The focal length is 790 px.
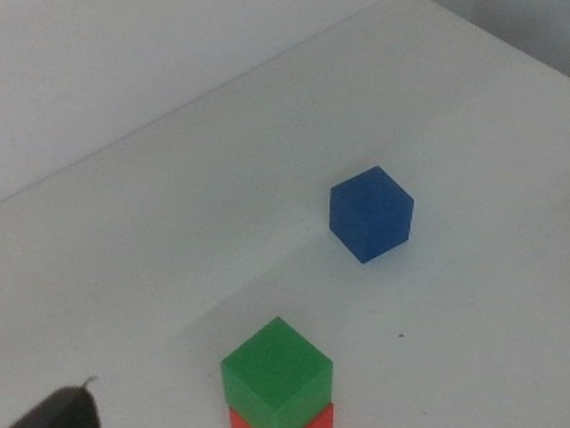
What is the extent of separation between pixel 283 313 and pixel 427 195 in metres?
0.182

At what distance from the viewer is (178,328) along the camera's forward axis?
0.642 meters

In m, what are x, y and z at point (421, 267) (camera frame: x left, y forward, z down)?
(-0.116, 0.670, 0.046)

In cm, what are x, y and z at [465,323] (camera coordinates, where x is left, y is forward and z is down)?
(-14.5, 63.0, 8.8)

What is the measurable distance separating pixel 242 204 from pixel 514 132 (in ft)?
0.912

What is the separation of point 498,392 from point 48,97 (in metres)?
0.459

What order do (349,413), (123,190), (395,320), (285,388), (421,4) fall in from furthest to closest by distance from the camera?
(421,4)
(123,190)
(395,320)
(349,413)
(285,388)

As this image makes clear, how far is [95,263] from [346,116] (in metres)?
0.292

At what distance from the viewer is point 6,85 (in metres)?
0.683

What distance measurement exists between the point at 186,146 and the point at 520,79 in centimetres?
35.4

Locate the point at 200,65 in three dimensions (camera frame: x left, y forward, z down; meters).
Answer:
(0.086, 0.826, -0.152)

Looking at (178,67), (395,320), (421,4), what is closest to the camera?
(395,320)

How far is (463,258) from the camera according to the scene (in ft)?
2.216

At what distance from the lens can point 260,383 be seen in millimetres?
471

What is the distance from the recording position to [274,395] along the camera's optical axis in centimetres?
46.6

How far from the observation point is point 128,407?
590 mm

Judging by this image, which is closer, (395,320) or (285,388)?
(285,388)

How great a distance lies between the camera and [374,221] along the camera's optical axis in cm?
64.8

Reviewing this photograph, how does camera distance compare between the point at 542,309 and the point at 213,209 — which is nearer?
the point at 542,309

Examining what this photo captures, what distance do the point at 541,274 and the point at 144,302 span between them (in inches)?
13.08

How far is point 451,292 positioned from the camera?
65.2 cm

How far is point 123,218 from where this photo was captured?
28.74 inches

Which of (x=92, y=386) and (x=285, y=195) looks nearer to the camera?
(x=92, y=386)
